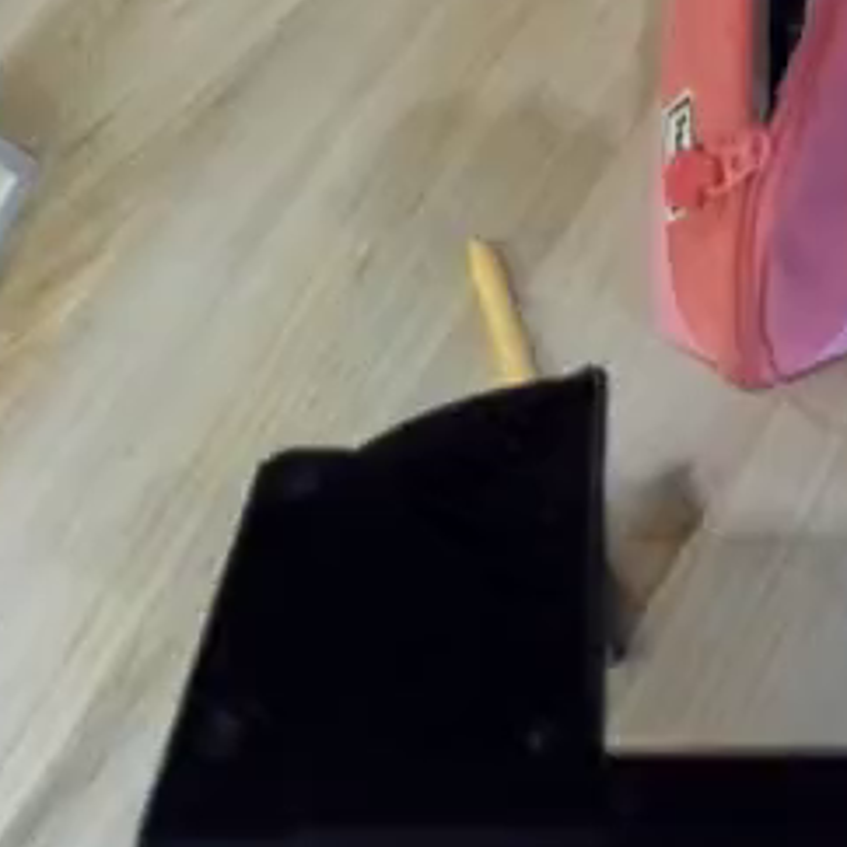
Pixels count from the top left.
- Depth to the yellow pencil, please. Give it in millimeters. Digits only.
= 420
